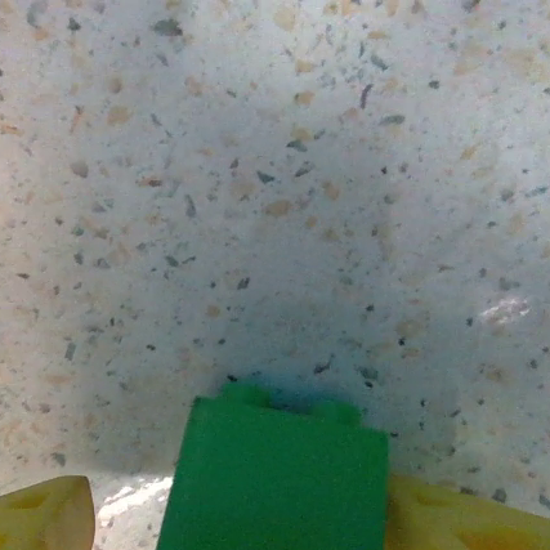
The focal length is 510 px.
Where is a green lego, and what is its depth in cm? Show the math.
Location: (276, 518)
Opposite edges: (174, 483), (384, 524)
Size in the image = sqrt((384 - 174)**2 + (524 - 483)**2) = 214 px
Actual size ~ 3.1 cm
Distance from the camera = focal length * actual size / size in the image = 510 * 3.1 / 214 = 7.4 cm
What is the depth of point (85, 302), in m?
0.09
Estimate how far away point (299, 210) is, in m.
0.08
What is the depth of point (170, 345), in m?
0.09
